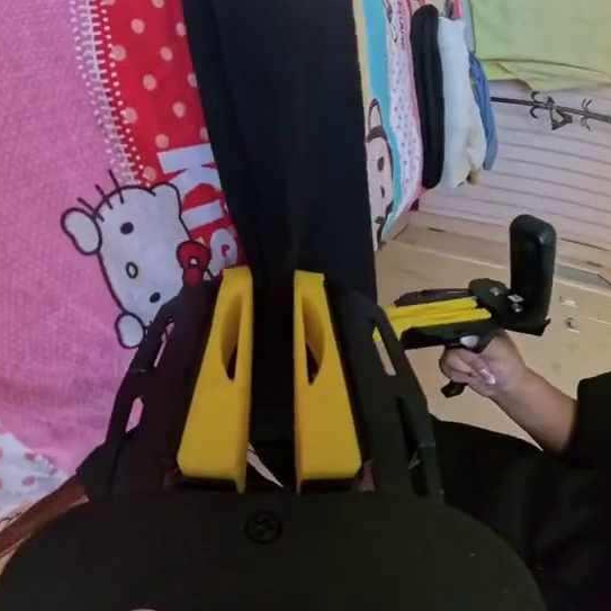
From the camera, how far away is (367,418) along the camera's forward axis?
0.244 ft

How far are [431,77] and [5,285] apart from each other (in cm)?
63.1

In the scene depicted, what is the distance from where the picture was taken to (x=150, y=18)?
0.10 meters

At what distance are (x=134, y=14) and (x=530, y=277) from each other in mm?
339

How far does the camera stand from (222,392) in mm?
77

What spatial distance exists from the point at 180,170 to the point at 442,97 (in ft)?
1.81

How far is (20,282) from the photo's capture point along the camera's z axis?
88mm

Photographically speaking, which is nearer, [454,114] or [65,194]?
[65,194]

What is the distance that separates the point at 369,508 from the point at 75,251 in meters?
0.13

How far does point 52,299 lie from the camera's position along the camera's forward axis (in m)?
0.10

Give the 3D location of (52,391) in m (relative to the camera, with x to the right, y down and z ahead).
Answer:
(-0.108, 0.039, 0.107)

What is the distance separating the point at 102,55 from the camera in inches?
3.45

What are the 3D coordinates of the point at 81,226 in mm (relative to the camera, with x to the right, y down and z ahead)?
(-90, -31, 105)

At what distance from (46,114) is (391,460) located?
156 millimetres

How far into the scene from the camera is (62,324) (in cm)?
10.6

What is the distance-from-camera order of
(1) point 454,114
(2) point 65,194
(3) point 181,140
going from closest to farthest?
1. (2) point 65,194
2. (3) point 181,140
3. (1) point 454,114

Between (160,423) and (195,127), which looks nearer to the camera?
(160,423)

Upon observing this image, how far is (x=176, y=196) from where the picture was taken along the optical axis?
140mm

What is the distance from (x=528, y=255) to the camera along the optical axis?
0.24 metres

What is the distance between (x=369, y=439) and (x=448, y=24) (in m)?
0.66

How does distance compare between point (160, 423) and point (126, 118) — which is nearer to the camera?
point (160, 423)

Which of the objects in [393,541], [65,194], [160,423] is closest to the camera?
[393,541]

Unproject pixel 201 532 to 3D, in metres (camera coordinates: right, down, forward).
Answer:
(-0.017, 0.041, 0.046)
